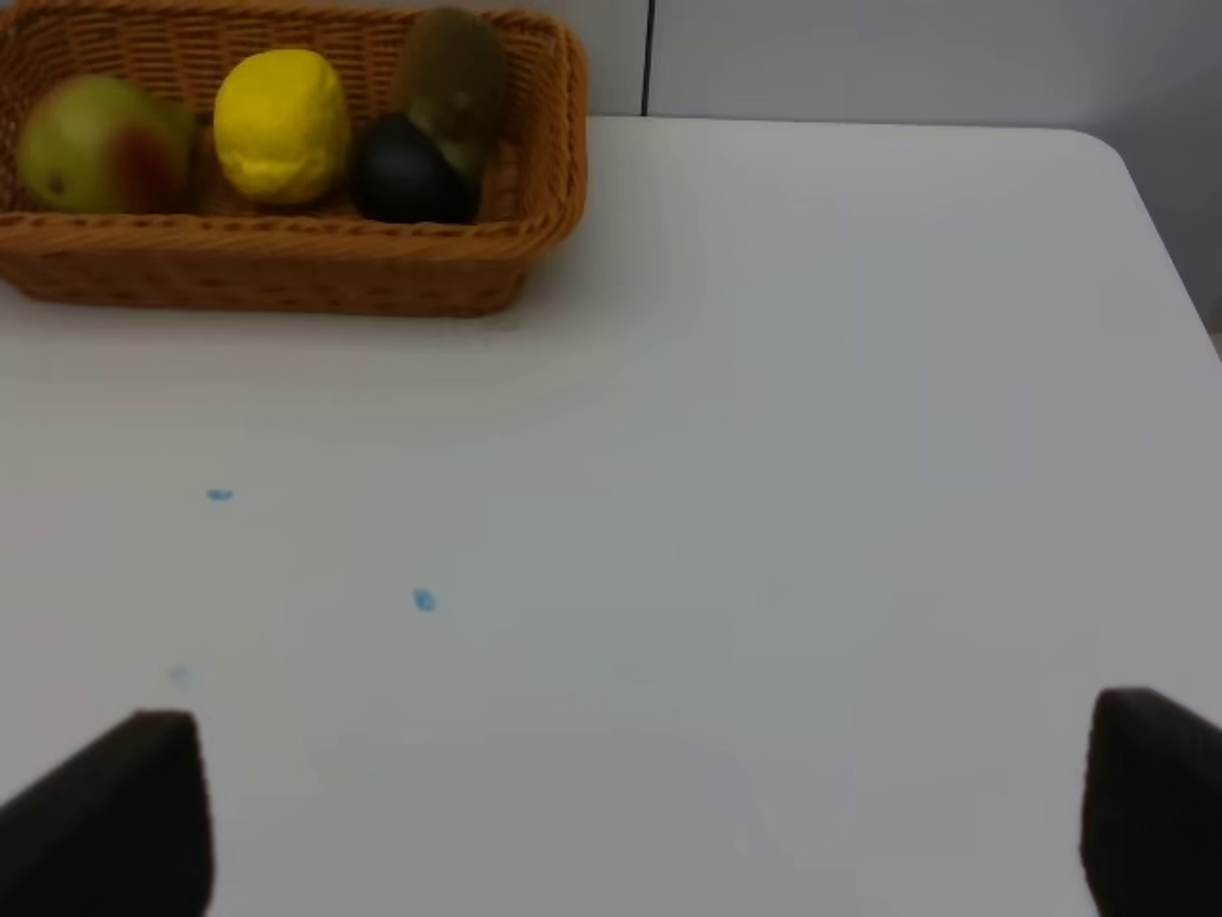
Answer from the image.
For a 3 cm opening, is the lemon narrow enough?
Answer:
no
